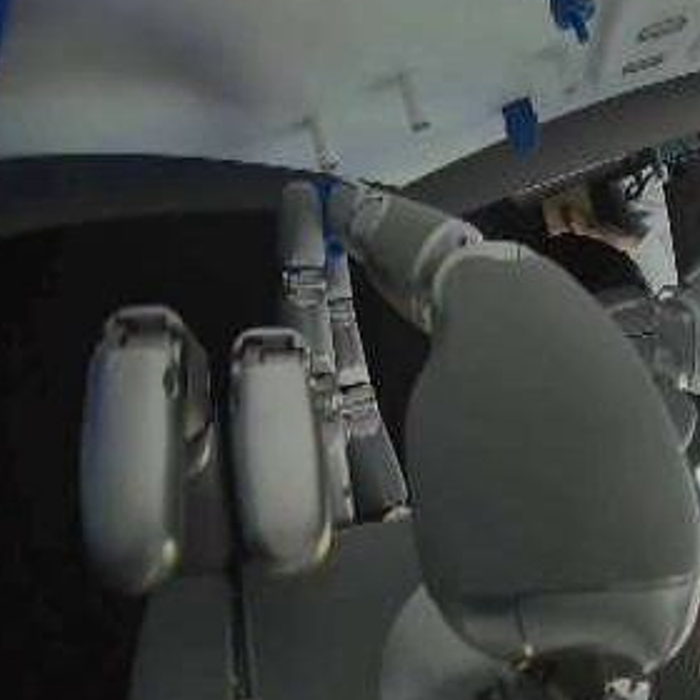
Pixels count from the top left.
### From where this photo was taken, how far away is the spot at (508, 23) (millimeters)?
98 mm

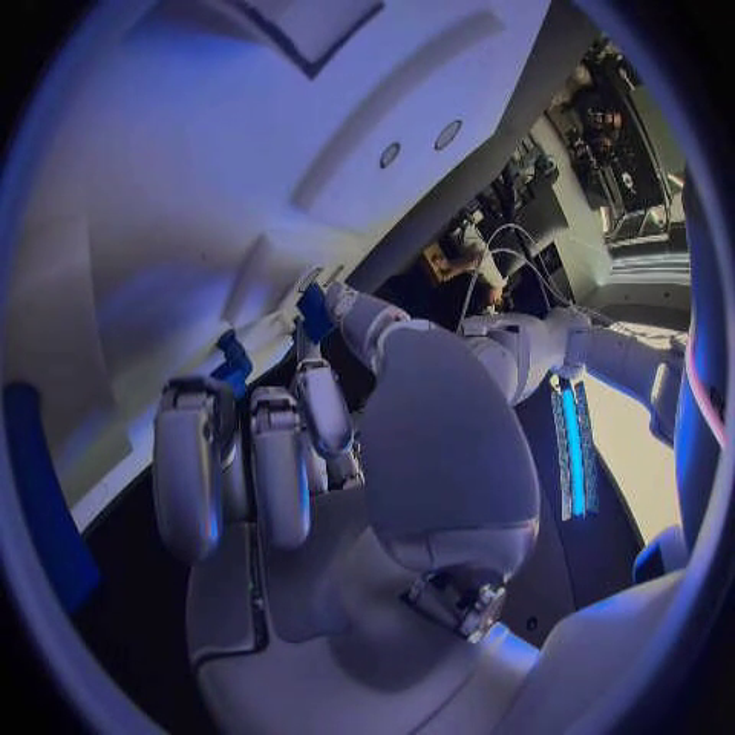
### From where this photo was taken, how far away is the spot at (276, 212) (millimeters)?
73 mm

